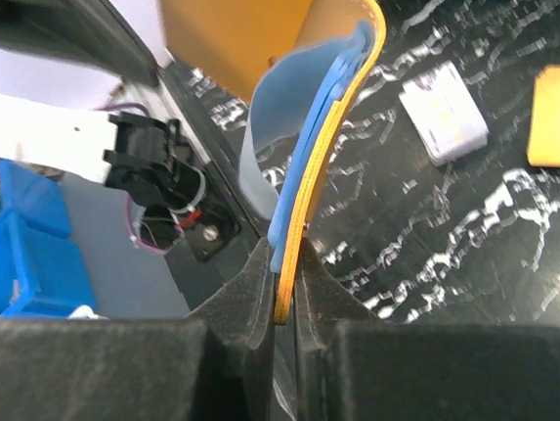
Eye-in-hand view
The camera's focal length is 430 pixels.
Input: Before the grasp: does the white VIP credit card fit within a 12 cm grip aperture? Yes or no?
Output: Yes.
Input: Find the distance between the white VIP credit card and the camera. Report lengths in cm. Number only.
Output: 43.0
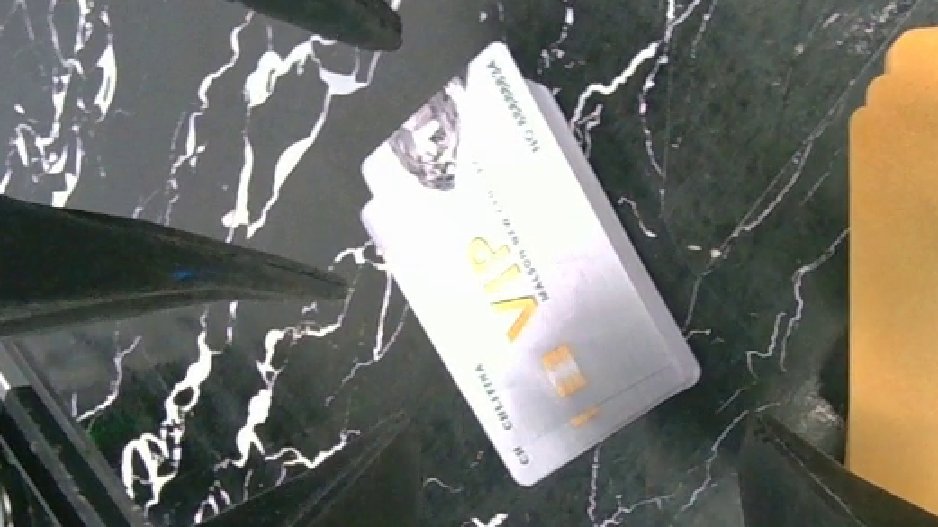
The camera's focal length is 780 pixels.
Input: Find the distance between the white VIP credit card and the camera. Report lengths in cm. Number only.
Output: 18.8
